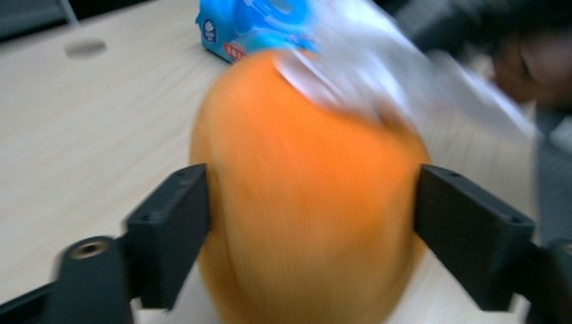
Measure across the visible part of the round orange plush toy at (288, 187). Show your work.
Physical size ≈ 6.6 cm
Edge pixels: (209, 187), (414, 187)
Apparent size = 414 − 209 = 205 px
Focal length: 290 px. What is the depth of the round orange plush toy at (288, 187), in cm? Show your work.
Distance = focal length × physical size ÷ apparent size = 290 × 6.6 ÷ 205 = 9.3 cm
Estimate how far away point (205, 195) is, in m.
0.089
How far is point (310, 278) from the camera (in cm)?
8.1
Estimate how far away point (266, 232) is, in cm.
8.5
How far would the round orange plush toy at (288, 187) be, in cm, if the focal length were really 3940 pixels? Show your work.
Distance = focal length × physical size ÷ apparent size = 3940 × 6.6 ÷ 205 = 126.8 cm
